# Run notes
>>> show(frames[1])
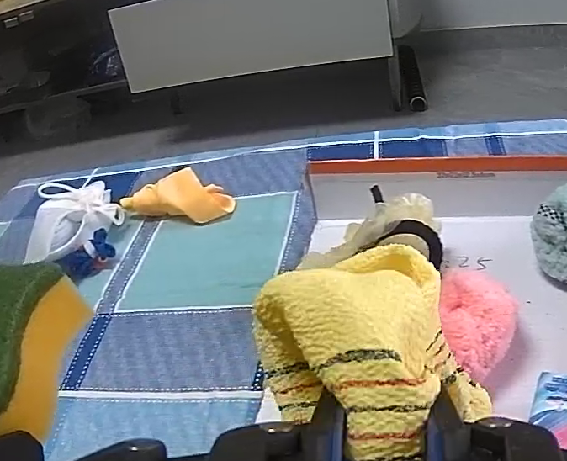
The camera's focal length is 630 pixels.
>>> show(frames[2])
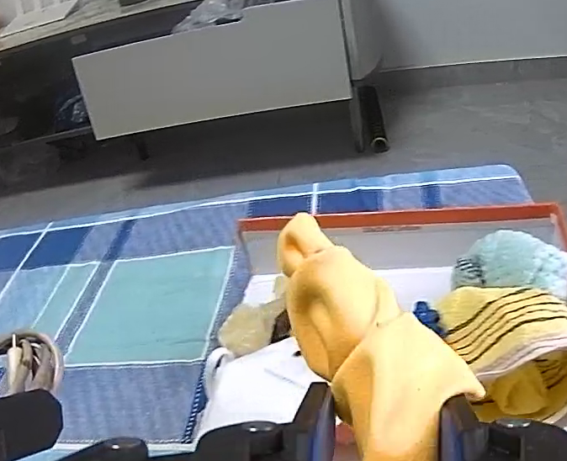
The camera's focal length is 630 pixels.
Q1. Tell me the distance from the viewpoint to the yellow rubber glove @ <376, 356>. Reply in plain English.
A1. Roughly 12.0 cm from the viewpoint.

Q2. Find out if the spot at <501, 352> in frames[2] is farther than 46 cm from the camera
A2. No.

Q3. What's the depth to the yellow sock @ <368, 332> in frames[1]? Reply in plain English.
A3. I'd estimate 11.7 cm.

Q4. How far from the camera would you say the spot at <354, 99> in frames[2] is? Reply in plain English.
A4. That's 137.1 cm.

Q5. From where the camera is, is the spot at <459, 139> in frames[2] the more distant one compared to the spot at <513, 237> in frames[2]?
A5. Yes.

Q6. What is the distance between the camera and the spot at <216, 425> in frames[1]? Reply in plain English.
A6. 31.7 cm or so.

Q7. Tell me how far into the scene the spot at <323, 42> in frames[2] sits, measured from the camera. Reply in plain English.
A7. Roughly 121.3 cm.

